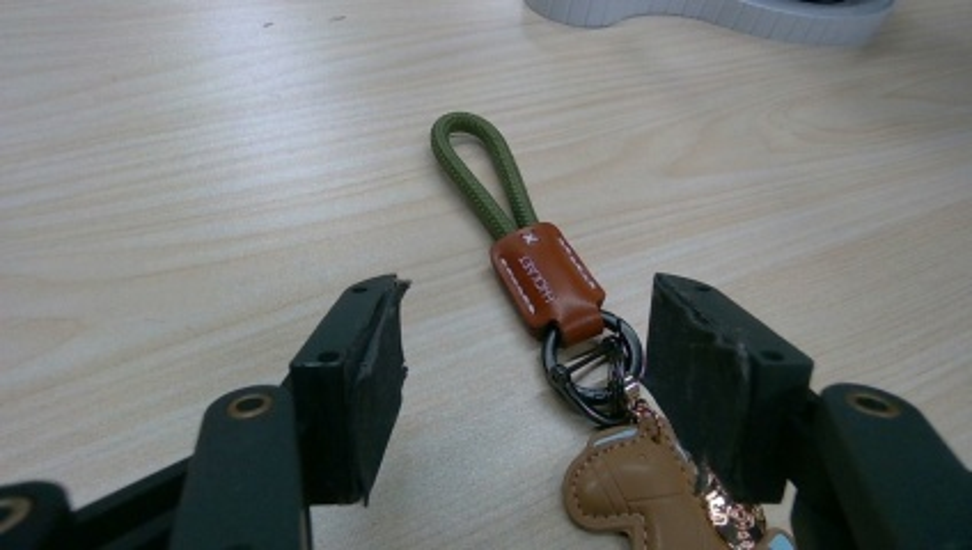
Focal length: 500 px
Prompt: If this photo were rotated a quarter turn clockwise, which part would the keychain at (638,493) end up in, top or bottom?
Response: bottom

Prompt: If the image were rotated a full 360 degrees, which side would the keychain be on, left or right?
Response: right

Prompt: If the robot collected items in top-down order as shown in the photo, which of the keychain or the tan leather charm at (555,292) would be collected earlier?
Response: the tan leather charm

